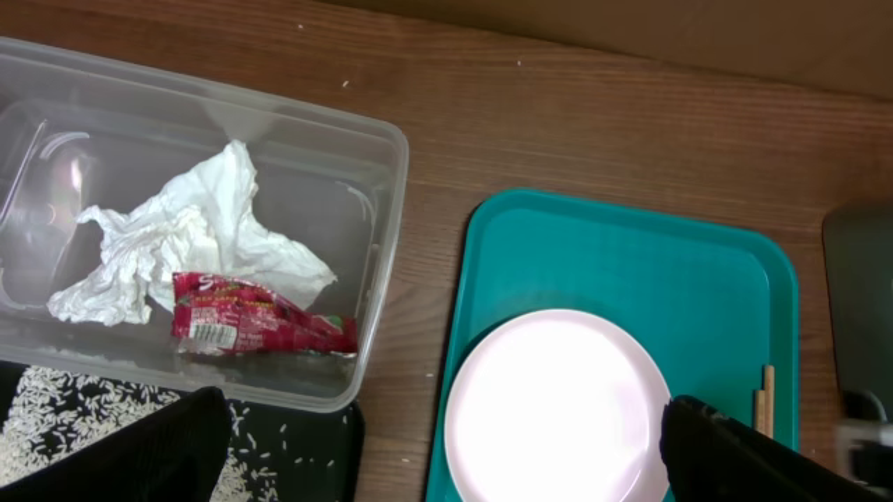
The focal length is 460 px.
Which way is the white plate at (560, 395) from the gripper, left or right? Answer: Right, that's it.
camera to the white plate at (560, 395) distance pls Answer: It's roughly 37.2cm from the lens.
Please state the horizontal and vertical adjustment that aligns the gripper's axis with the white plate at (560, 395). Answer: Move the gripper 9.3cm right and 19.7cm down.
